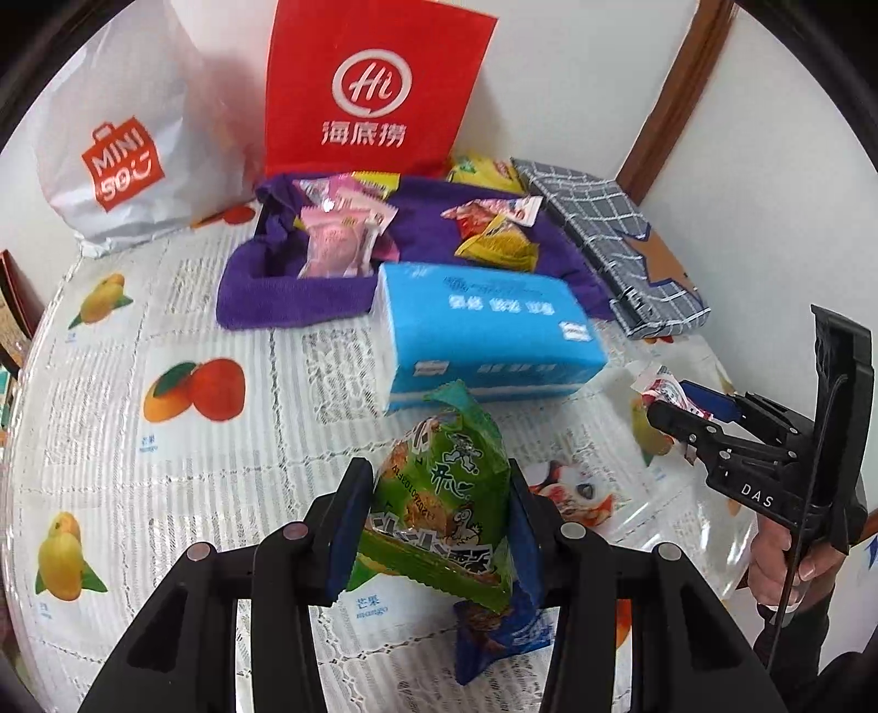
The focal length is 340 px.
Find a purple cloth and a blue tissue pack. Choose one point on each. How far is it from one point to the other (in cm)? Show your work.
Purple cloth: pixel (260, 288), depth ≈ 20.8 cm
Blue tissue pack: pixel (513, 335), depth ≈ 20.2 cm
Gap in the image plane ≈ 17.4 cm
Depth gap = 20.8 − 20.2 = 0.6 cm
Straight-line distance = √(gap in the image plane² + depth gap²) = √(17.4² + 0.6²) = 17.4 cm
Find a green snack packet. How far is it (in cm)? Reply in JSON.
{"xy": [440, 501], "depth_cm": 9.4}
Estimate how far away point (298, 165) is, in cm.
30.8
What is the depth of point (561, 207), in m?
0.370
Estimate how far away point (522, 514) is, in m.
0.085
